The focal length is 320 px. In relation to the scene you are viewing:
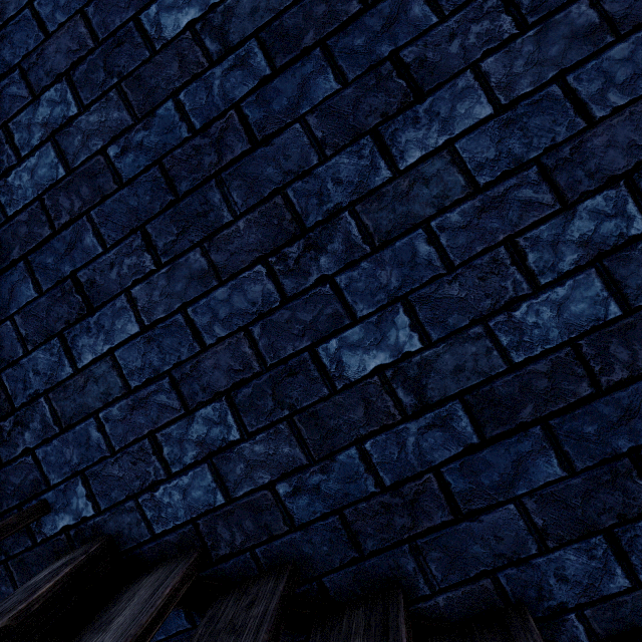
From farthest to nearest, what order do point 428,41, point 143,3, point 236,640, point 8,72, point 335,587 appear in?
point 8,72 > point 143,3 > point 335,587 > point 428,41 > point 236,640

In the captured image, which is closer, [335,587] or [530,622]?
[530,622]

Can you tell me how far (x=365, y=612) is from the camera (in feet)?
3.51

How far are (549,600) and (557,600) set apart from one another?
2cm

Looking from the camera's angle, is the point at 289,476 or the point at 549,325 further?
the point at 289,476

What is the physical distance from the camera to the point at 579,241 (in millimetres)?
1006

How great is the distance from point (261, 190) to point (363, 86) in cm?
50

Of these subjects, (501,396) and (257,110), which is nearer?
(501,396)

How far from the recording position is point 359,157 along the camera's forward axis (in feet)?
3.70

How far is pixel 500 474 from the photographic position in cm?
105

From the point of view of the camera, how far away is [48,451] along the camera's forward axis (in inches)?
54.5

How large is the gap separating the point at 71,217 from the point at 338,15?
130 cm

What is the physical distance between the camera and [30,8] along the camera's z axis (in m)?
1.38

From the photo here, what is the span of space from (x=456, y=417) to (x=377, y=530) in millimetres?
487

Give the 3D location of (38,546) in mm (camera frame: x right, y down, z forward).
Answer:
(-1231, 982, 1399)

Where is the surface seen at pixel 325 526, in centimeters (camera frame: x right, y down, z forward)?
(2, 74, 116)

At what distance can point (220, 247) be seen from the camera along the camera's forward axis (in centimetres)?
123

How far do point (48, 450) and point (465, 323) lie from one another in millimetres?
1776

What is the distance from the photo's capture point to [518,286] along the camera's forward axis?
1.04 meters

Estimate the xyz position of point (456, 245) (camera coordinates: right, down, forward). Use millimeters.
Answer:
(454, -253, 1072)

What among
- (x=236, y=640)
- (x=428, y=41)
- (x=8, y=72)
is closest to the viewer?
(x=236, y=640)

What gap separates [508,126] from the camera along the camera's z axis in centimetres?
104

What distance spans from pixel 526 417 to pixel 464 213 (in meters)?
0.70
